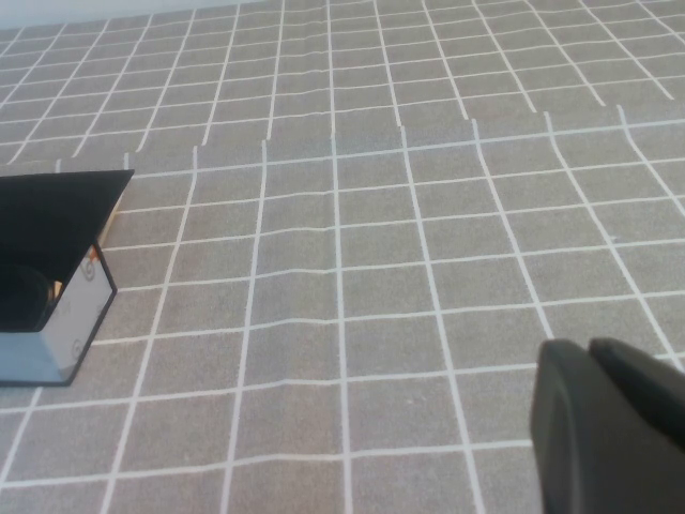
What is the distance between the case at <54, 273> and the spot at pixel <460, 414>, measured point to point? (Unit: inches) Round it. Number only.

8

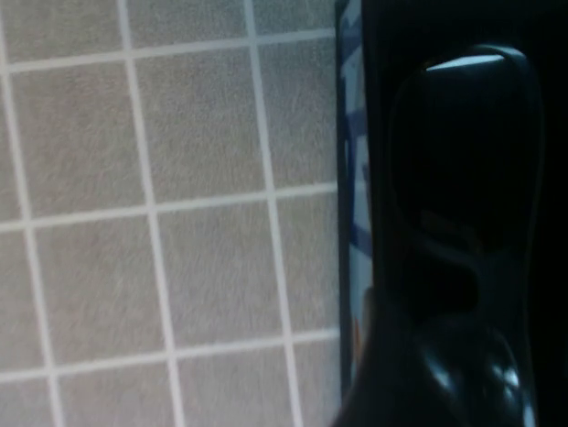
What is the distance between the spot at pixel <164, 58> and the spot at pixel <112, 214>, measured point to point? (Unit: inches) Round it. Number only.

2

